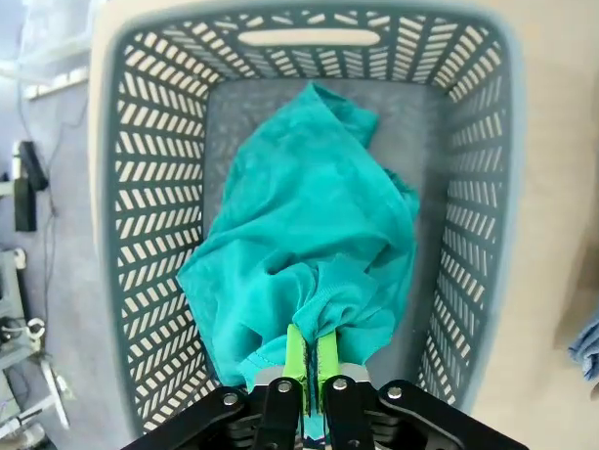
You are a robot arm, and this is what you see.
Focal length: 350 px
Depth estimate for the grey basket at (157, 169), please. 23.1 cm
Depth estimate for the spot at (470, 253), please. 19.2 cm
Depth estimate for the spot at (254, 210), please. 24.3 cm
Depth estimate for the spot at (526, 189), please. 24.9 cm
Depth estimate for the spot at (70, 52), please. 122.4 cm
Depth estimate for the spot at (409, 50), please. 18.8 cm
